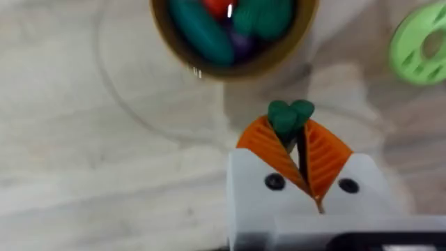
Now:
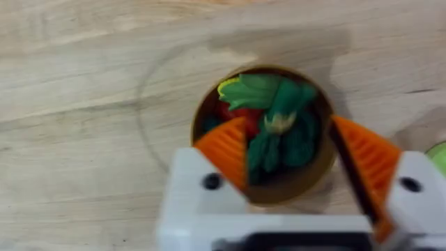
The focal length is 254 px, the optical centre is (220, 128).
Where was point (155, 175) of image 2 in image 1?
[123, 83]
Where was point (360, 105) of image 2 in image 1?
out of view
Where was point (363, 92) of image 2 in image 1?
out of view
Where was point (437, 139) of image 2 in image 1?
[411, 9]
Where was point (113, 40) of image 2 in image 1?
out of view
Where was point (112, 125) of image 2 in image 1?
[62, 28]
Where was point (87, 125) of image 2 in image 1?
[32, 32]
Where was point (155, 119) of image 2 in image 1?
[112, 16]
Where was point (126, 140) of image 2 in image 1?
[83, 46]
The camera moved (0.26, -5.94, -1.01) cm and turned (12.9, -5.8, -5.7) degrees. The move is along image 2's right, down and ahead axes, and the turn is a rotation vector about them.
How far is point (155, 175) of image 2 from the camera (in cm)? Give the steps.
Same point in image 1: (123, 83)
Lens distortion: small
With the camera's turn undone = (123, 83) rotated by (-12.9, 5.8, 5.7) degrees = (155, 133)
Parallax in y = 133 − 175 = -42 px
Pixels from centre = 133 − 128 = 5 px
Depth = (focal length × move down − pixels from centre × move ahead) ÷ parallax = (254 × (-5.94) − 5 × (-1.01)) ÷ (-42) = (-1508.76 − (-5.05)) ÷ (-42) = -1503.71 ÷ (-42) = 35.8 cm
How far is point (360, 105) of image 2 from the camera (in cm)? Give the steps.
Same point in image 1: out of view, so can't triangulate
Estimated depth ≈ 30.1 cm
